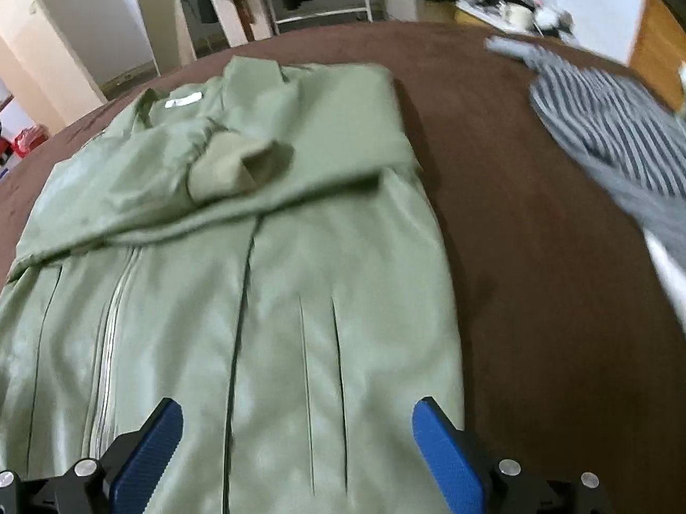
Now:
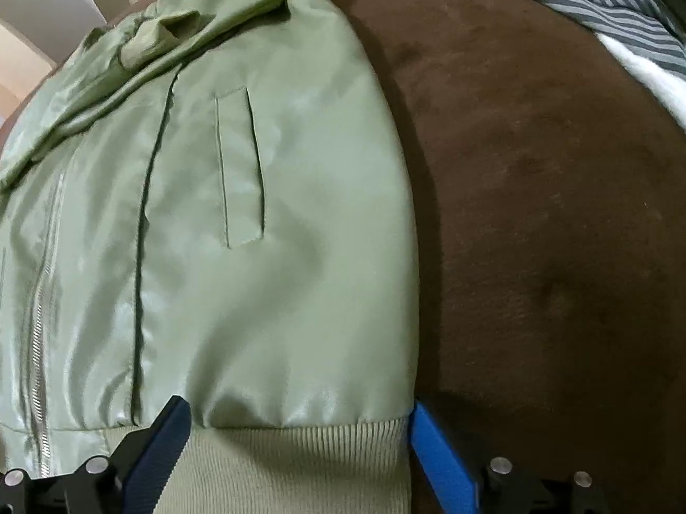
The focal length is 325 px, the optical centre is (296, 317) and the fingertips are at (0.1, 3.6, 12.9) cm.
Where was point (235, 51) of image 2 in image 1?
[321, 236]
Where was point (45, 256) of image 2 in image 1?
[97, 400]
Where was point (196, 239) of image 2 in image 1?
[284, 476]
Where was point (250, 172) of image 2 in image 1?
[336, 423]
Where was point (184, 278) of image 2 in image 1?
[272, 507]
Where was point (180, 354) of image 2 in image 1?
out of view
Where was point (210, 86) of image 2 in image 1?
[294, 282]
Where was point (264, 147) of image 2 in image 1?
[350, 397]
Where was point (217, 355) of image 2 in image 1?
out of view
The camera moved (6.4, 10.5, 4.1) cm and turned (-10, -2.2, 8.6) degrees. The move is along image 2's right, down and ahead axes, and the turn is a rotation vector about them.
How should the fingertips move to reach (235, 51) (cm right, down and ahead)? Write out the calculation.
Match in image 1: (321, 236)
Lens distortion: too large to triangulate
Estimated depth ~ 19.4 cm
Right of the camera ~ -5.0 cm
Down from the camera ~ -21.7 cm
Offset = (right, down, depth) - fingertips = (-5.0, -21.7, 19.4) - (0.1, 3.6, 12.9) = (-5.1, -25.3, 6.5) cm
Between the fingers? no
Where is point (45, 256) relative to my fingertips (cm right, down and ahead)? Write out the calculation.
Match in image 1: (97, 400)
Lens distortion: too large to triangulate
Estimated depth ~ 21.2 cm
Right of the camera ~ -21.5 cm
Down from the camera ~ -5.3 cm
Offset = (right, down, depth) - fingertips = (-21.5, -5.3, 21.2) - (0.1, 3.6, 12.9) = (-21.6, -8.9, 8.3) cm
Between the fingers? no
